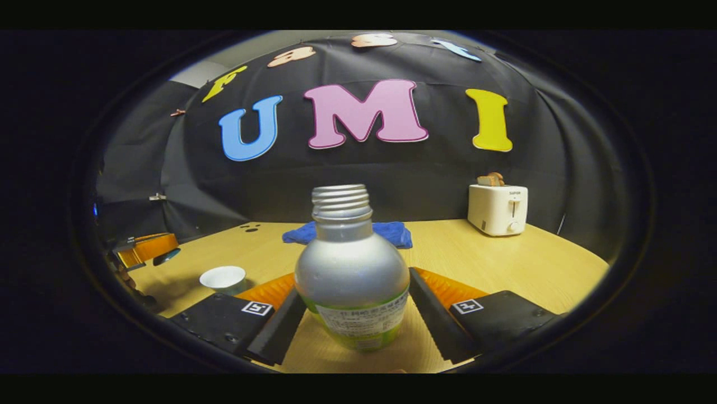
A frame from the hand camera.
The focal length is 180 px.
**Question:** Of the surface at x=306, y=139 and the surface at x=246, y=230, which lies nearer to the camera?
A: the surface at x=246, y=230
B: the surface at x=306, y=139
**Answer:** B

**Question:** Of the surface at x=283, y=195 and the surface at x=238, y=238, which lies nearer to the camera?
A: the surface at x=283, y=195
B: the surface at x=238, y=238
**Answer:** B

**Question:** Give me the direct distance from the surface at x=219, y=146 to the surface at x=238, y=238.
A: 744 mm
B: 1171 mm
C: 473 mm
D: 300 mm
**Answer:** C

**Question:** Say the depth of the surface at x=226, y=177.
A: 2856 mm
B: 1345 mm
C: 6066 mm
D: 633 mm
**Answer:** D

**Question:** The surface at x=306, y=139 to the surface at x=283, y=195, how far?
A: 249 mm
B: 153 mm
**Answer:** A

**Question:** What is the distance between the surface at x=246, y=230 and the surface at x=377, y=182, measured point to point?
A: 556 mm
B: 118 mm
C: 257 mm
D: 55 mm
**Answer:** A

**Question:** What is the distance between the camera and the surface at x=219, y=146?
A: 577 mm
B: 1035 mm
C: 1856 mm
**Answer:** A

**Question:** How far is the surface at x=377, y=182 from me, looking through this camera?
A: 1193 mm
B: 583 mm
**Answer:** B

